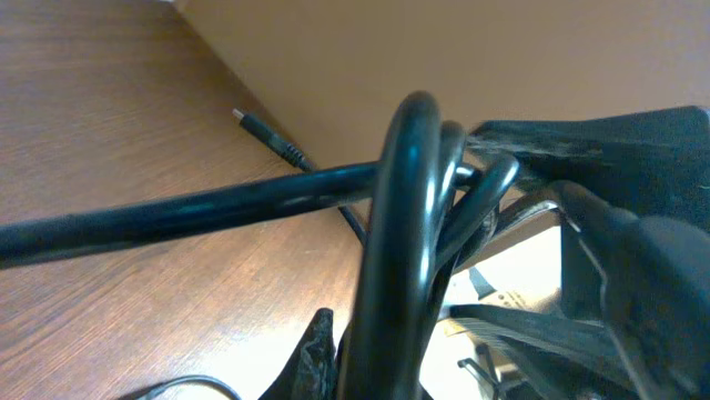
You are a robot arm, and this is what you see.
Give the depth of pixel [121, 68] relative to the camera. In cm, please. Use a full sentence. The z-distance from the camera to pixel [121, 68] is 55.1 cm.
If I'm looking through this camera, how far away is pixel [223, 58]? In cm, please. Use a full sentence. Pixel [223, 58] lies at roughly 78.9 cm from the camera.
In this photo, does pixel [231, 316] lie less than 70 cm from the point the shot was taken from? Yes
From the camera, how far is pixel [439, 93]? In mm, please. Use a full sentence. The camera sees pixel [439, 93] at a depth of 698 mm.
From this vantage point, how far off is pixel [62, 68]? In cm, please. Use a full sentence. The distance between the lens and pixel [62, 68] is 47.6 cm.
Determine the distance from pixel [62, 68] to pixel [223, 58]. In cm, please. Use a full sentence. Pixel [62, 68] and pixel [223, 58] are 35.6 cm apart.
